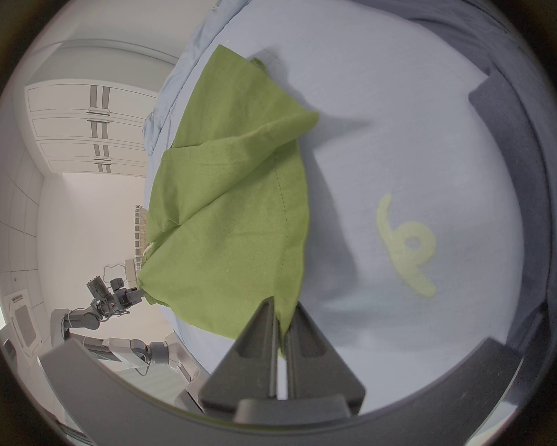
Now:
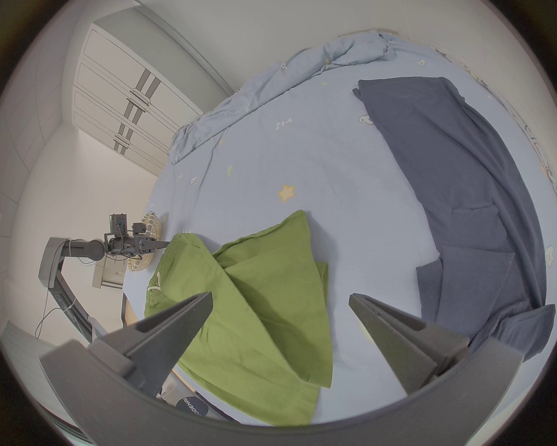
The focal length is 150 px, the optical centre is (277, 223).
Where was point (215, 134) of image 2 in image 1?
[172, 104]
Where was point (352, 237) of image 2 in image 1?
[325, 91]
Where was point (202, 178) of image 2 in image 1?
[166, 148]
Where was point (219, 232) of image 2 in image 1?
hidden
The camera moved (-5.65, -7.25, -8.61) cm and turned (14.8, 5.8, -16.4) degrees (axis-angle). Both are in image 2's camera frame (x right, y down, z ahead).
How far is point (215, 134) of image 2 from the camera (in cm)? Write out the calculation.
In image 1: (172, 104)
Lens distortion: too large to triangulate
Depth by eye: about 62.8 cm
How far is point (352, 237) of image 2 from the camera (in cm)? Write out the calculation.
In image 1: (325, 91)
Lens distortion: too large to triangulate
Depth by eye: about 18.6 cm
